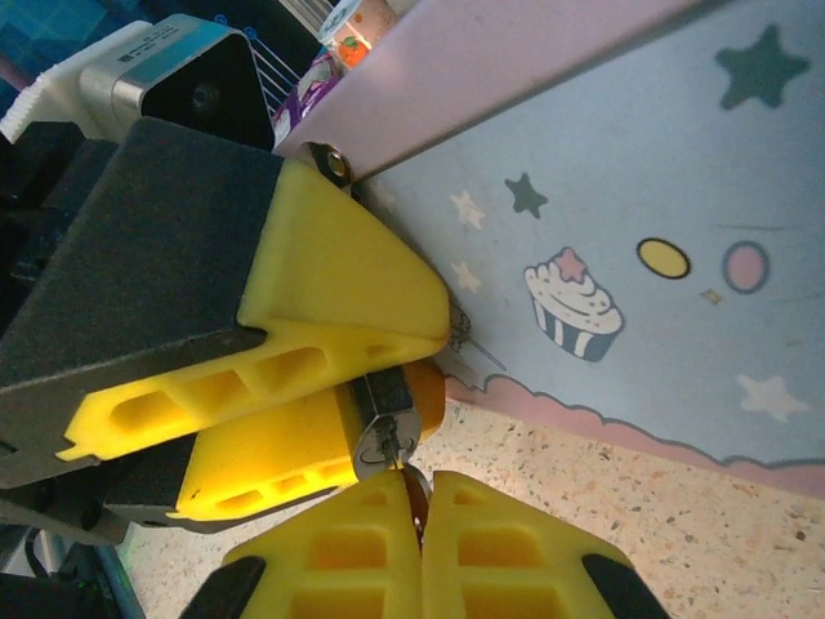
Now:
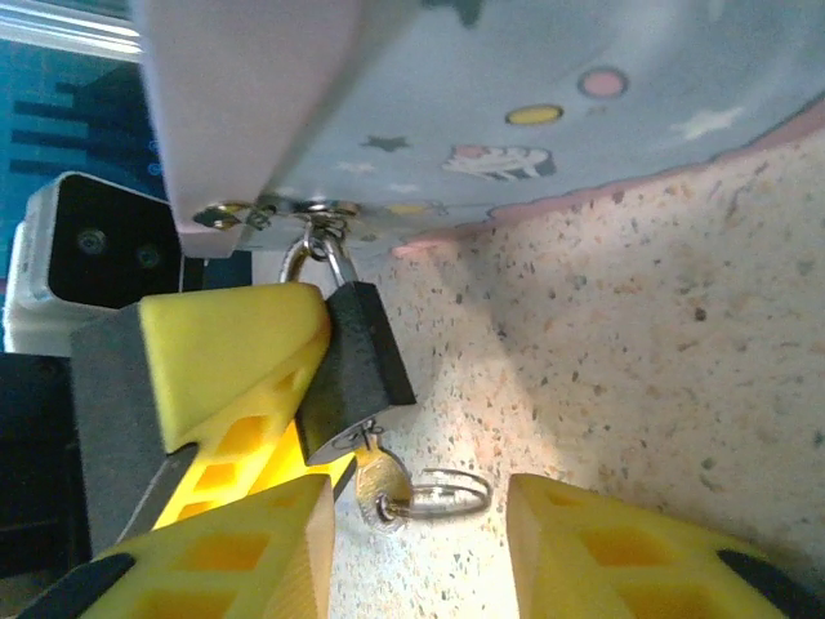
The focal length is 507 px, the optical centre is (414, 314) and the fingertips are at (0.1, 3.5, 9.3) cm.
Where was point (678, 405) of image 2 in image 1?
[759, 579]
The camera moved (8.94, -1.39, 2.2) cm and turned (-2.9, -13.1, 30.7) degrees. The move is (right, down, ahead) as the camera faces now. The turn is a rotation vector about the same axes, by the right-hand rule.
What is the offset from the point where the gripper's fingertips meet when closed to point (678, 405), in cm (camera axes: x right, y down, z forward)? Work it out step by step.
Match in image 1: (759, 579)
Lens distortion: small
Without the rotation = (759, 579) rotated by (2.9, 13.1, -30.7) degrees = (1063, 315)
Parallax in x = 1063 - 678 = 385 px
Pixels from centre = 1063 - 414 = 649 px
Depth = (focal length * move right - pixels from centre * move ahead) / parallax = (507 * 8.94 - 649 * 2.2) / 385 = (4532.58 - 1427.8) / 385 = 3104.78 / 385 = 8.1 cm
Right of the camera = (x - centre x) * depth / focal length = (678 - 414) * 8.1 / 507 = 4.2 cm
Down from the camera = (y - centre y) * depth / focal length = (405 - 314) * 8.1 / 507 = 1.5 cm
Offset = (right, down, depth) - fingertips = (4.2, 1.5, 8.1) - (0.1, 3.5, 9.3) = (4.1, -2.0, -1.2) cm
Between the fingers? no
